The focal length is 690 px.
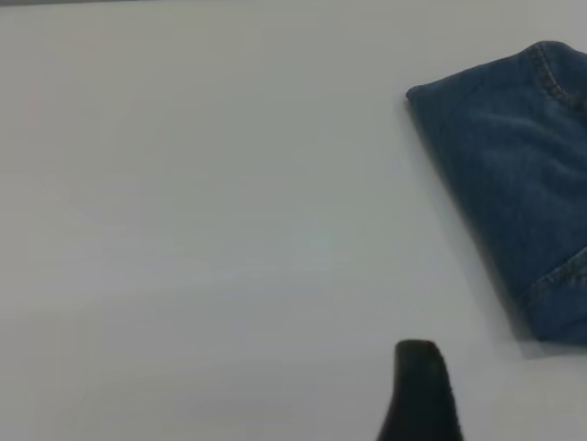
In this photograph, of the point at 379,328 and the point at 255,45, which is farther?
the point at 255,45

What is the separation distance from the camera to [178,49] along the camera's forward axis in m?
0.66

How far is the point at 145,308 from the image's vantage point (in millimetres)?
492

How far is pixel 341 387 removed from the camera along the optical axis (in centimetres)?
45.9

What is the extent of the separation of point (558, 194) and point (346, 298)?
0.20 meters

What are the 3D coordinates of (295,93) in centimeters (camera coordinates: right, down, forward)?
(0.2, -11.4, 62.8)

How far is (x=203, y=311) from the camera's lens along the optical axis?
1.613 ft

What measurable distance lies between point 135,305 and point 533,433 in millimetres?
281

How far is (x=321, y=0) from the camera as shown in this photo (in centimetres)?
71.3

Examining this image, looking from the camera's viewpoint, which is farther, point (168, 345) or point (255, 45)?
point (255, 45)

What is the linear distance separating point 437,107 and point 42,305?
0.36 metres

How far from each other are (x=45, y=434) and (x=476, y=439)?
269mm

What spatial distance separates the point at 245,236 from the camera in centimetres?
53.1

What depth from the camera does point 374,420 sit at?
0.45m

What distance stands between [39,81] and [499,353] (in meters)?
0.45

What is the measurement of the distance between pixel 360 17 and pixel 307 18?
0.05m

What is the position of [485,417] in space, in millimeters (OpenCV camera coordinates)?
(125, 129, 447)

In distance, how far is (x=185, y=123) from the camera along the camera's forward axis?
23.69 inches

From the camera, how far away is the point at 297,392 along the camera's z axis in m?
0.46

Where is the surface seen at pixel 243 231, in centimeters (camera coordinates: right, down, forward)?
(-3.9, 0.9, 53.4)
